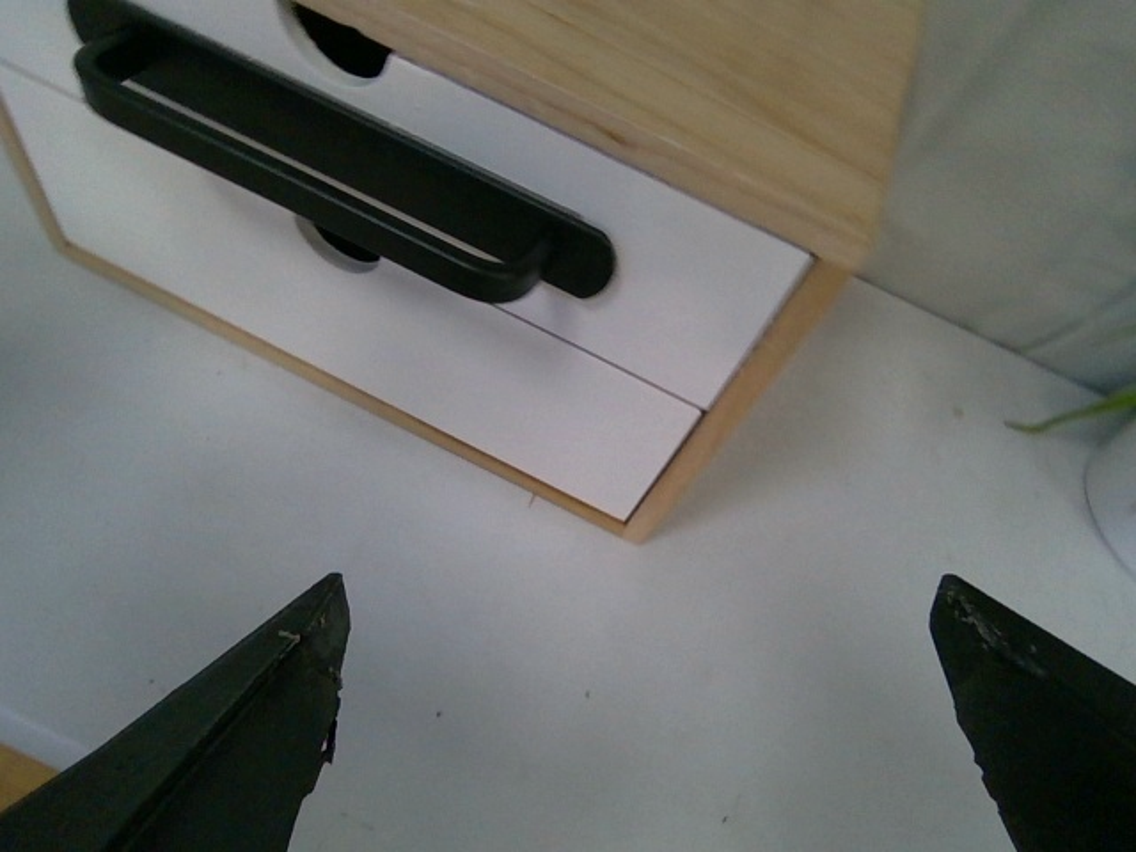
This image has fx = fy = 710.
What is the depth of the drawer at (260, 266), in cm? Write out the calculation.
Real size ≈ 31.8 cm
Endpoints: (27, 152), (664, 465)
Apparent size = √((664 - 27)² + (465 - 152)²) = 710 px
Depth = focal length × real size / apparent size = 710 × 31.8 / 710 = 31.8 cm
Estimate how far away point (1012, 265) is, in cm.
49.3
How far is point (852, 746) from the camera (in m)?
0.34
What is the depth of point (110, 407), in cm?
33.8
